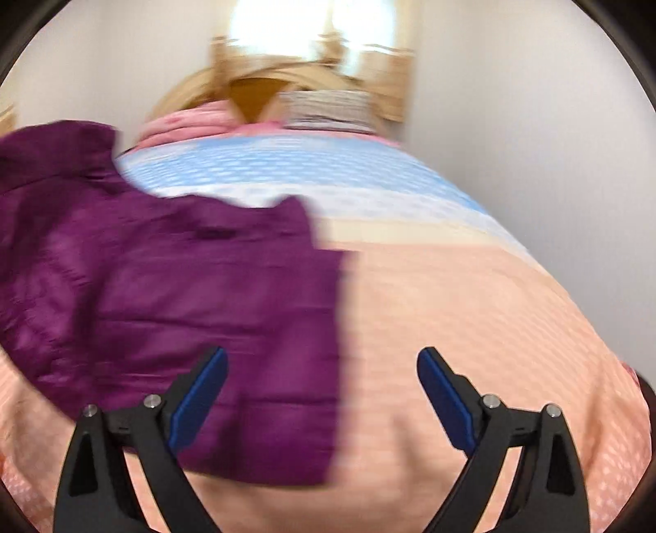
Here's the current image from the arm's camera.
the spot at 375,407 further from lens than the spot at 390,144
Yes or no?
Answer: no
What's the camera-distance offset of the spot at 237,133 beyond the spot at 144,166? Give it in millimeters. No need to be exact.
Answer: about 463 millimeters
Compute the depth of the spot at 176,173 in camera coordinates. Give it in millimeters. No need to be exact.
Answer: about 561 millimeters
